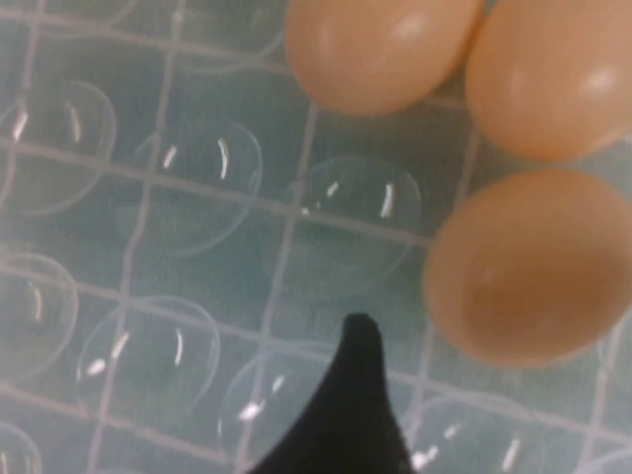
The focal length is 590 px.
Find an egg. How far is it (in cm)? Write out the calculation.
Position in the image: (527, 276)
Edge pixels: (527, 172), (527, 366)
Size in pixels = 366 - 172 = 194 px
True size ≈ 4.8 cm
Distance = focal length × true size / size in pixels = 590 × 4.8 / 194 = 14.6 cm
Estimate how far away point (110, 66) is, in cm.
20.6
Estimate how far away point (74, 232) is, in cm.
20.9
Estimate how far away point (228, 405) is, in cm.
19.8
